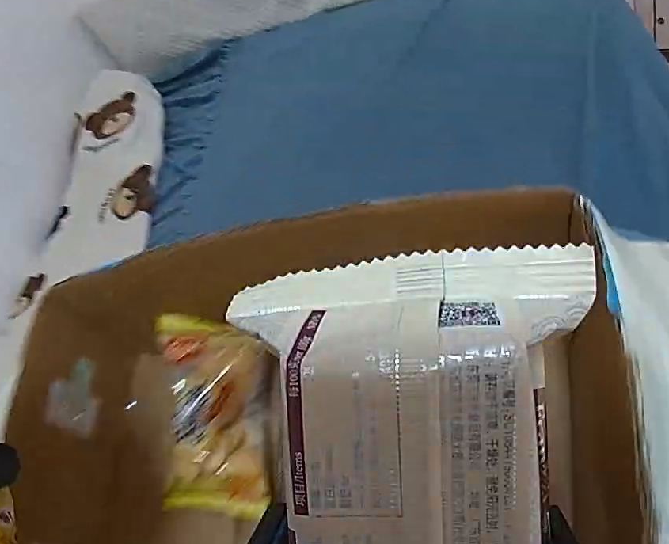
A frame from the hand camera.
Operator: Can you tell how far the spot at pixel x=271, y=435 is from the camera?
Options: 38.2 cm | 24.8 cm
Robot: 24.8 cm
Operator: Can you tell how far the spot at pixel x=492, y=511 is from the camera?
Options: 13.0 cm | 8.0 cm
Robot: 8.0 cm
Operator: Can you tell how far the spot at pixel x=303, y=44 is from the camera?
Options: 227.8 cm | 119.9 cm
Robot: 119.9 cm
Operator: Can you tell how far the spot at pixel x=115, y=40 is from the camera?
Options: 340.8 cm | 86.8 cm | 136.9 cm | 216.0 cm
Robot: 136.9 cm
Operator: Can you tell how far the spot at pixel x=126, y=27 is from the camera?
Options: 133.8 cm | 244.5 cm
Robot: 133.8 cm
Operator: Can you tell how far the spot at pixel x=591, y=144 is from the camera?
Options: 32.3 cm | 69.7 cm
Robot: 69.7 cm
